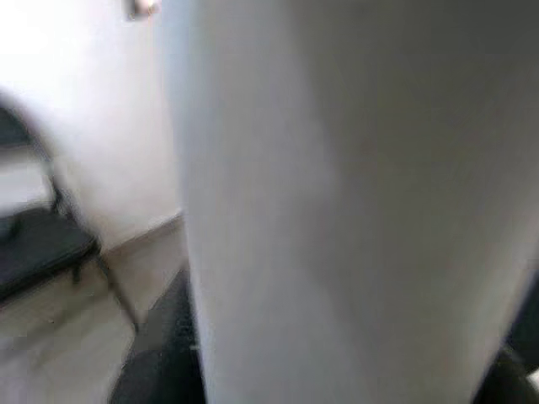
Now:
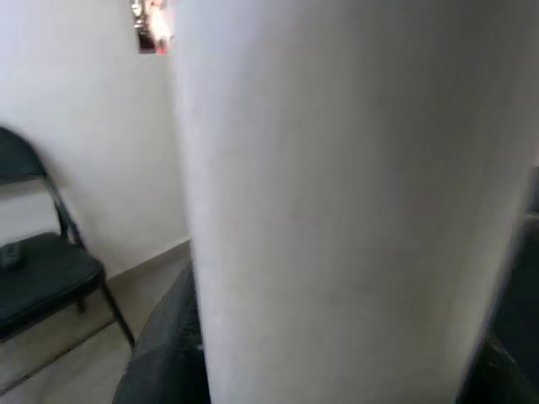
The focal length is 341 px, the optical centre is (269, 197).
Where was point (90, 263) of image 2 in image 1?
[84, 235]
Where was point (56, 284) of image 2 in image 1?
[51, 255]
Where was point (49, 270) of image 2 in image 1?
[43, 240]
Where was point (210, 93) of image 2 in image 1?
out of view
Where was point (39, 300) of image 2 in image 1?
[33, 269]
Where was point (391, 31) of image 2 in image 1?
out of view
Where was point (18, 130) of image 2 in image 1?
[6, 96]
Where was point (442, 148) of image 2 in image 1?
out of view
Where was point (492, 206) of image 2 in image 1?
out of view
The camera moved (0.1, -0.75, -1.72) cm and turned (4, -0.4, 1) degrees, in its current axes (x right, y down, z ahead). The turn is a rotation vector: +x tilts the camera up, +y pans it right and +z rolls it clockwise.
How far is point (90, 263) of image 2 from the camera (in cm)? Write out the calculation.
Same point in image 1: (84, 235)
Lens distortion: small
Without the rotation = (84, 235) rotated by (-4, 0.4, -1) degrees = (86, 262)
Parallax in x = 86 - 90 = -4 px, too small to triangulate
Estimated depth ~ 83.8 cm
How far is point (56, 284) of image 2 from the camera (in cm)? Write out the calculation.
Same point in image 1: (51, 255)
Lens distortion: small
Without the rotation = (51, 255) rotated by (-4, 0.4, -1) degrees = (52, 283)
Parallax in x = 52 - 56 = -4 px, too small to triangulate
Estimated depth ~ 79.3 cm
